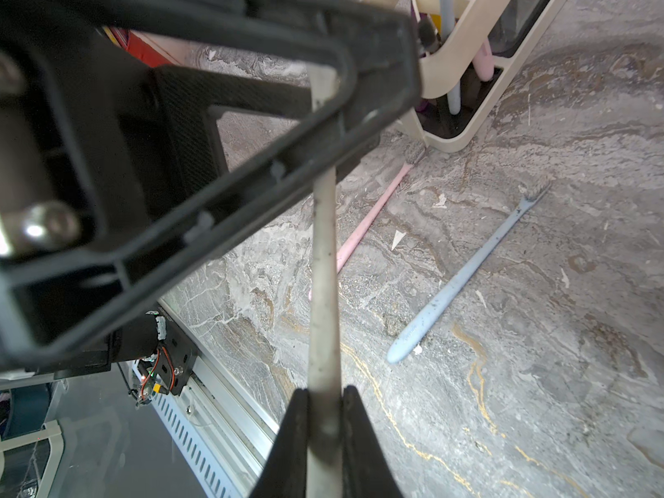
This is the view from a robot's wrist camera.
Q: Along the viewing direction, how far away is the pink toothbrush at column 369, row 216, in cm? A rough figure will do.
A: 29 cm
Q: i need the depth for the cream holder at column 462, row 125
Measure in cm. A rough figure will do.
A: 24 cm
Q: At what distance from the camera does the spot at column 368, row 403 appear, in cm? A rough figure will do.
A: 26 cm
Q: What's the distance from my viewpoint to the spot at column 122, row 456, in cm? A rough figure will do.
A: 46 cm
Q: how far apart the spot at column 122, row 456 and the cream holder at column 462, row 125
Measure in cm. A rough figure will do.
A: 66 cm
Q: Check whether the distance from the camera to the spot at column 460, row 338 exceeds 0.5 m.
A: no
